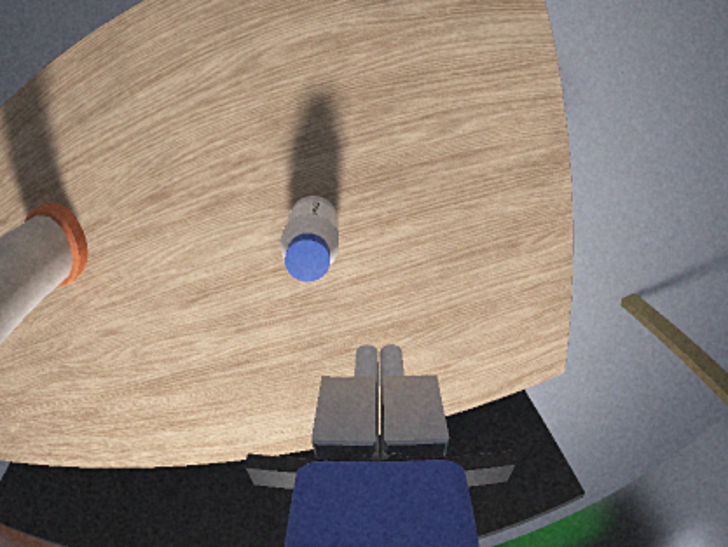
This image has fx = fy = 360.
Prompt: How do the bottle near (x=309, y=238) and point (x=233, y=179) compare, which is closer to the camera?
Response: the bottle near (x=309, y=238)

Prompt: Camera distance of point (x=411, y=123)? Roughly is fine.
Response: 28 centimeters

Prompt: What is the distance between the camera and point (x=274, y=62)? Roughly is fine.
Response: 25 centimeters

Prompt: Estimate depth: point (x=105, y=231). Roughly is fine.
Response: 29 centimeters

